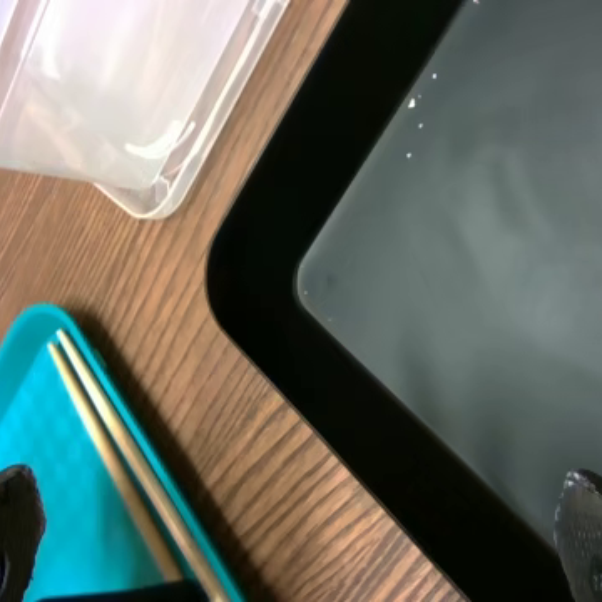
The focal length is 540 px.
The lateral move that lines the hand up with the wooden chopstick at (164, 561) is 5.9 centimeters to the left.
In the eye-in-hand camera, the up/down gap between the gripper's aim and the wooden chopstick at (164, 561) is 13.5 centimeters down.
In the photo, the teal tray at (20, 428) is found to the left of the gripper.
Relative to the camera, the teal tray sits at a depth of 33.1 centimeters.
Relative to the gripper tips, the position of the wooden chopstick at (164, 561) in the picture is lower.
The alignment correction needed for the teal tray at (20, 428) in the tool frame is 17.0 centimeters to the left and 13.9 centimeters down.
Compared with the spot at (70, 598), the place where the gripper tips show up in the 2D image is higher.
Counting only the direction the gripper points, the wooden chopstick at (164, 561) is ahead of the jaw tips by 9.8 centimeters.
